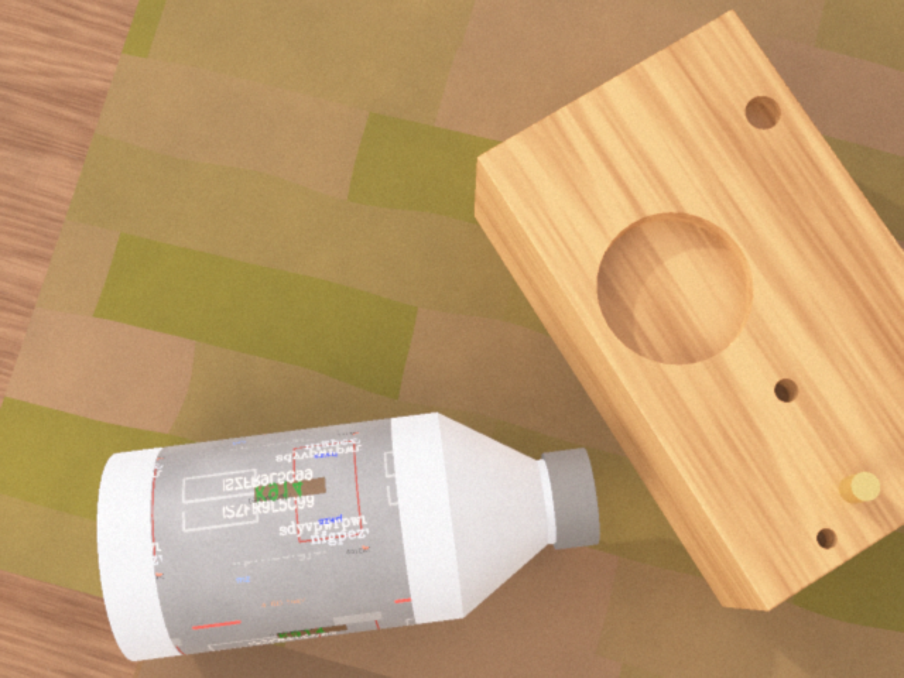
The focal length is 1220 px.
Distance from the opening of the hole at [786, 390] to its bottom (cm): 1.1
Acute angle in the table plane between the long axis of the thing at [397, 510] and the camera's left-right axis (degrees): 7
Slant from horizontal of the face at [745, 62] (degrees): 0
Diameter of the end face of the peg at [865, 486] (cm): 0.8
